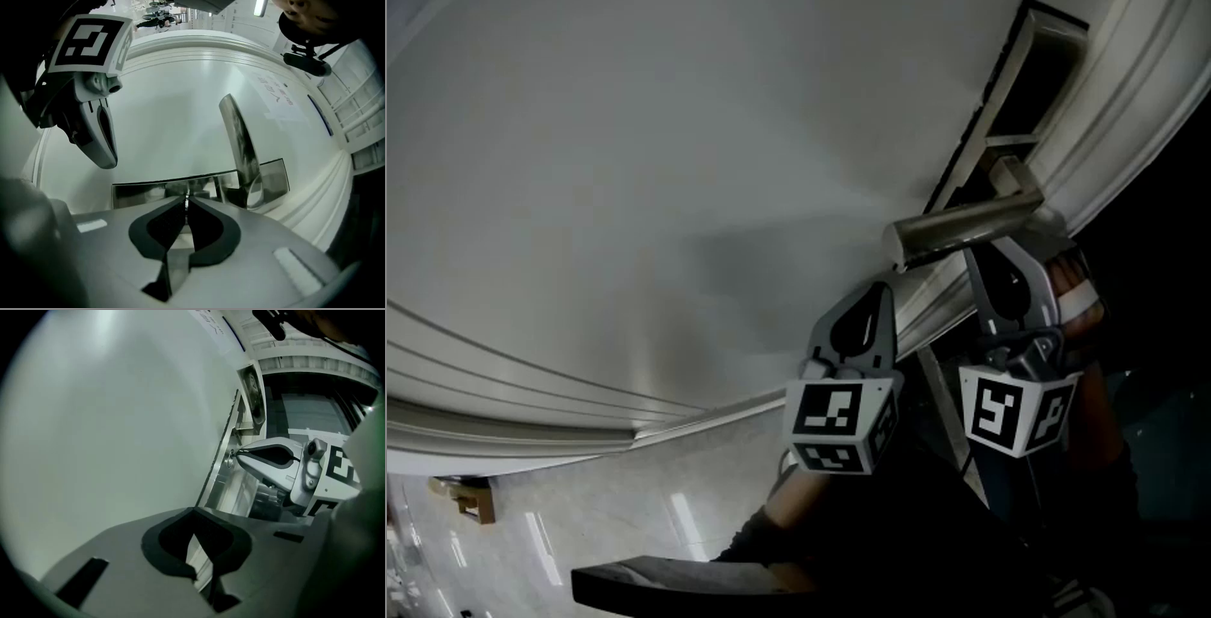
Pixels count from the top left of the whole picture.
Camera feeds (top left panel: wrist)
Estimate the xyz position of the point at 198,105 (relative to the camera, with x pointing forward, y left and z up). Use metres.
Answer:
(0.188, -0.015, 0.104)

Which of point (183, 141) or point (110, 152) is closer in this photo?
point (110, 152)

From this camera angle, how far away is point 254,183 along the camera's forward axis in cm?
7.3

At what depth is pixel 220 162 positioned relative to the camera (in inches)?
5.81

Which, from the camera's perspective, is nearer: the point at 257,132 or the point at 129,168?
the point at 129,168

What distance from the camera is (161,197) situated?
0.414ft

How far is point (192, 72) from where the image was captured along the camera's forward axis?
23.8 centimetres

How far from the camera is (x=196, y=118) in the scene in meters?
0.176

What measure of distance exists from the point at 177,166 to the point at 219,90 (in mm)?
215

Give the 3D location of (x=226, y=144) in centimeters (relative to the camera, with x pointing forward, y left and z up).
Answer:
(15.8, -6.3, 1.3)

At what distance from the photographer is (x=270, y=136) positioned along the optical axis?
0.539ft

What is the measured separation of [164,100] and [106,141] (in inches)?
6.05

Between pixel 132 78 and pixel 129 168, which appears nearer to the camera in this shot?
pixel 129 168

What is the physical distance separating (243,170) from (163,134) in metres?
0.143

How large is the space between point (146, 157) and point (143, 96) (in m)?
0.172

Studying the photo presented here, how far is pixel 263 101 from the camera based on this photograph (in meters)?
0.199

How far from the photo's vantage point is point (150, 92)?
0.207 metres
